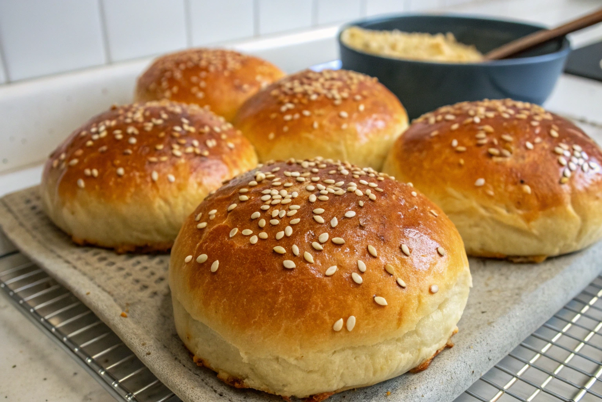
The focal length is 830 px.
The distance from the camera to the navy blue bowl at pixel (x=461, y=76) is 62.1cm.
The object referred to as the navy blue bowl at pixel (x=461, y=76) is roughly 16.9cm long.
